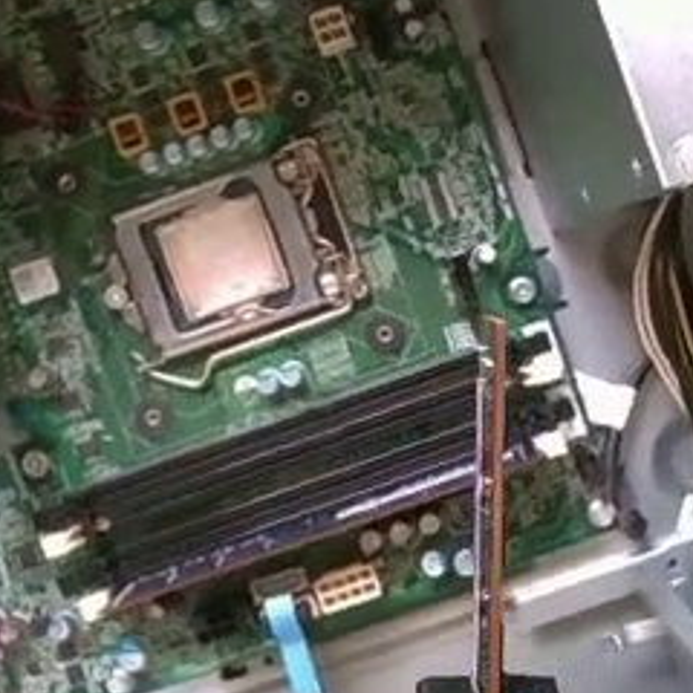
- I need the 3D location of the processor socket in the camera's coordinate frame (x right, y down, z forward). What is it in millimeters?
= (-47, -33, 341)
